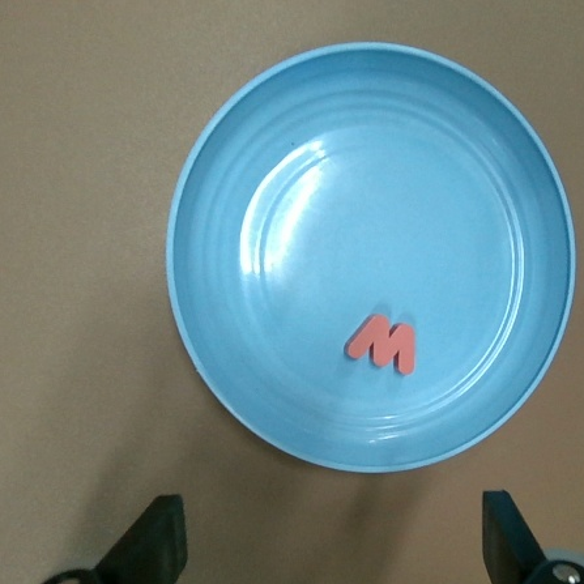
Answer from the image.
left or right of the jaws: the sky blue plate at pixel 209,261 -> Left, I think.
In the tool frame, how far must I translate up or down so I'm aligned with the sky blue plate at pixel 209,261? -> Move the gripper 76 millimeters up.
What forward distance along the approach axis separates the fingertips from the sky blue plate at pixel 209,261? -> Something like 75 millimeters.
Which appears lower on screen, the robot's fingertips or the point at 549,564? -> In the photo, the point at 549,564 appears lower than the robot's fingertips.
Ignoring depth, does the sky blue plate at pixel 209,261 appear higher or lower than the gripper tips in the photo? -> The sky blue plate at pixel 209,261 is higher in the photo.
